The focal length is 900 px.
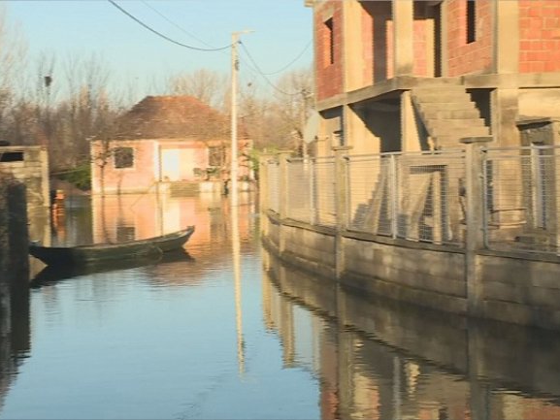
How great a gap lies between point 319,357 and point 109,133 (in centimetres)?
5449

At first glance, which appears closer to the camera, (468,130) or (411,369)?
(411,369)

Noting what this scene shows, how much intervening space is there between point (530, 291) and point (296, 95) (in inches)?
2649

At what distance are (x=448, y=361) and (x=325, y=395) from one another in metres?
2.05

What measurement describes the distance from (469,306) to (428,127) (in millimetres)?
6578

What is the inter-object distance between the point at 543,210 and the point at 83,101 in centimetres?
5913

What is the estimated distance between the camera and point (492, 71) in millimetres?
18356

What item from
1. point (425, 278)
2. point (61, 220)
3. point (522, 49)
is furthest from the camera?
point (61, 220)

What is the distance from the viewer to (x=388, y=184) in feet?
49.8

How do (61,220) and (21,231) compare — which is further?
(61,220)

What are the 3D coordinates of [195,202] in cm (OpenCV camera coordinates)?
(-480, -44, 5108)

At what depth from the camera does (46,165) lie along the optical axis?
1758 inches

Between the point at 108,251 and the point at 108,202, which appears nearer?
the point at 108,251

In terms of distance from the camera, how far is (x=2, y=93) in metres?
40.3

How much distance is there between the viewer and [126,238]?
27.3 m

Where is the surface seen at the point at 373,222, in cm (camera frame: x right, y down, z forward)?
(163, 22, 1568)

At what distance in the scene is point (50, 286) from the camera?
17.5 m

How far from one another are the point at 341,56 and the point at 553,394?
17692mm

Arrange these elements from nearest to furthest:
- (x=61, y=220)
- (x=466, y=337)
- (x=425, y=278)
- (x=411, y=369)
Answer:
(x=411, y=369)
(x=466, y=337)
(x=425, y=278)
(x=61, y=220)

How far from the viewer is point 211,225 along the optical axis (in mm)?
32806

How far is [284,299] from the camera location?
15.4 meters

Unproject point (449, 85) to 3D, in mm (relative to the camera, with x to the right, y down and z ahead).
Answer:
(3675, -2688, 19447)

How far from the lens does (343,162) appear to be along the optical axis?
680 inches
